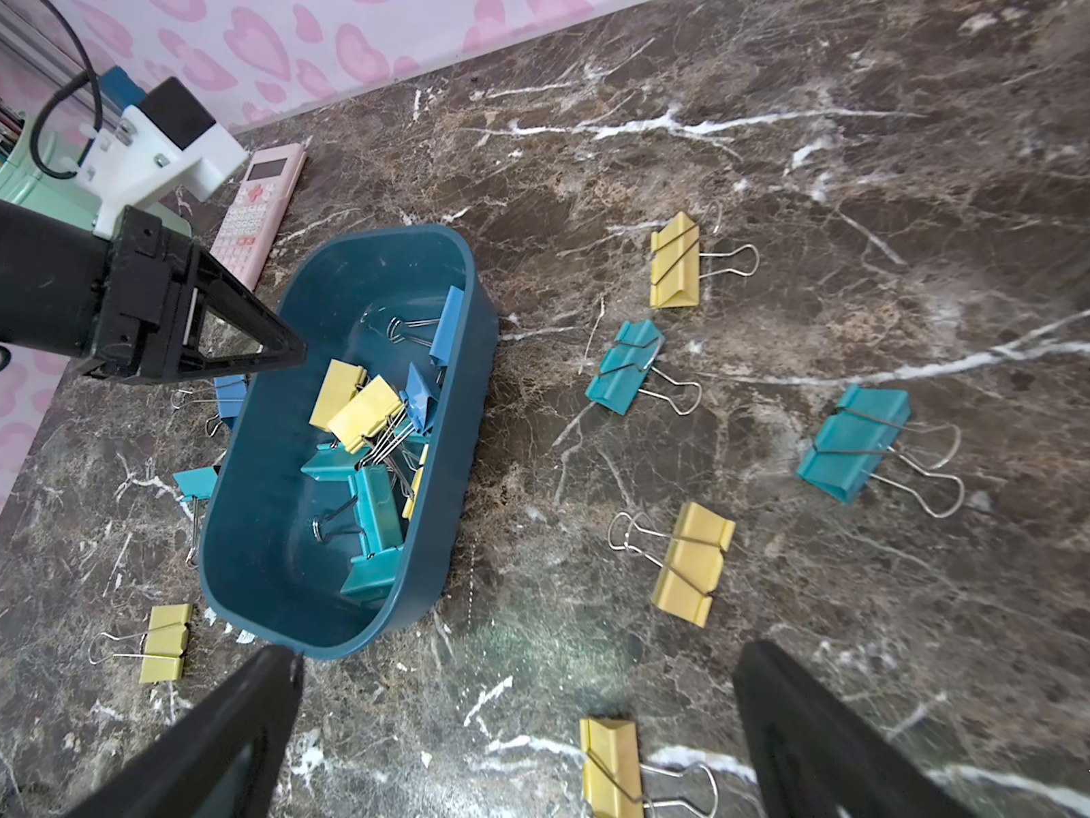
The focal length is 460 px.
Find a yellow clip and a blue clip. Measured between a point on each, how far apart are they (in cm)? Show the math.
Yellow clip: pixel (345, 376), depth ≈ 35.4 cm
Blue clip: pixel (863, 427), depth ≈ 21.3 cm
Difference across the image ≈ 29.3 cm
Depth difference = 35.4 - 21.3 = 14.1 cm
Total distance = sqrt(difference across the image^2 + depth difference^2) = sqrt(29.3^2 + 14.1^2) = 32.5 cm
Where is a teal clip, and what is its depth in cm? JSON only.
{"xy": [627, 367], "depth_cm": 26.3}
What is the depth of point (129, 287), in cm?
19.9
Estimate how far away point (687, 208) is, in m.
0.30
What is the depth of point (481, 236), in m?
0.37
